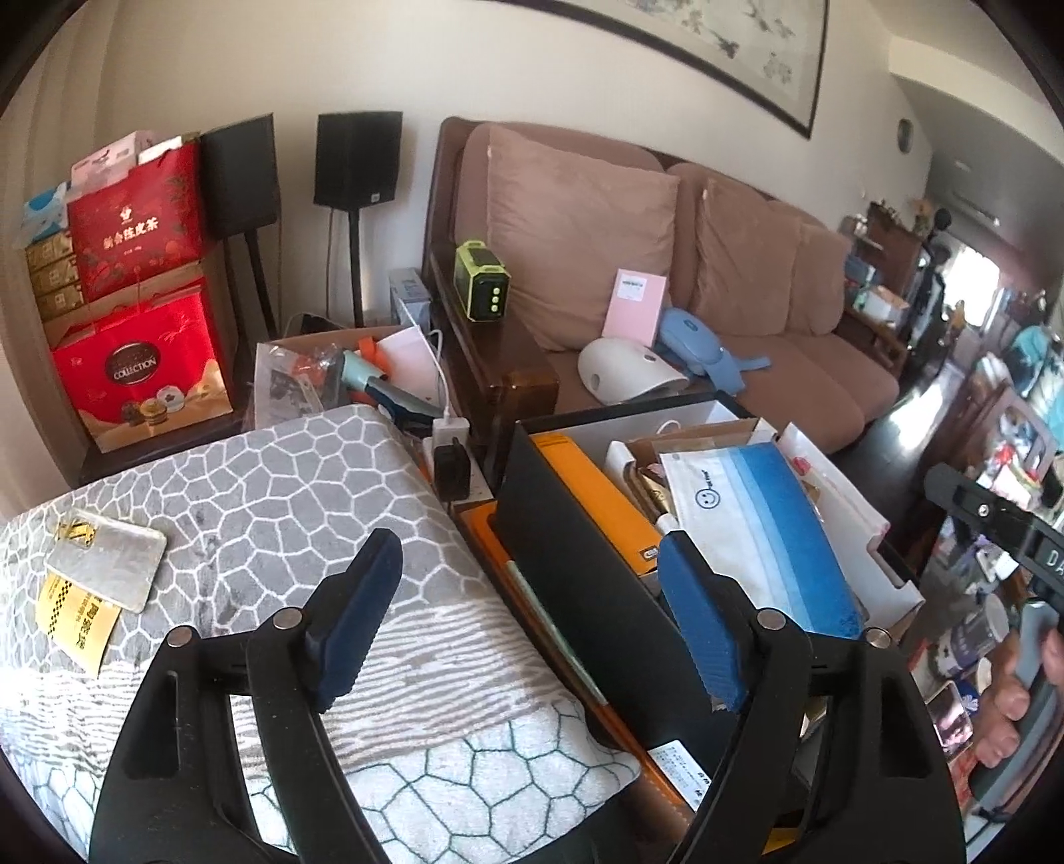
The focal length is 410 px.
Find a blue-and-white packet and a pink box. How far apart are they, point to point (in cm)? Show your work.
Blue-and-white packet: pixel (764, 524), depth ≈ 23.2 cm
Pink box: pixel (634, 302), depth ≈ 86.5 cm
Difference in the image plane ≈ 35.2 cm
Depth difference = 86.5 - 23.2 = 63.3 cm
Total distance = sqrt(difference in the image plane^2 + depth difference^2) = sqrt(35.2^2 + 63.3^2) = 72.4 cm
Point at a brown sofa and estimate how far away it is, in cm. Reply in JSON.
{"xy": [764, 266], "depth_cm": 117.5}
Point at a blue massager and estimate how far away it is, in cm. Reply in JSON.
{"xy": [705, 345], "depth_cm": 84.9}
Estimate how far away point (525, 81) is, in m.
0.824
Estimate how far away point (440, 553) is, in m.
0.285
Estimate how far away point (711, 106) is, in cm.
103.5
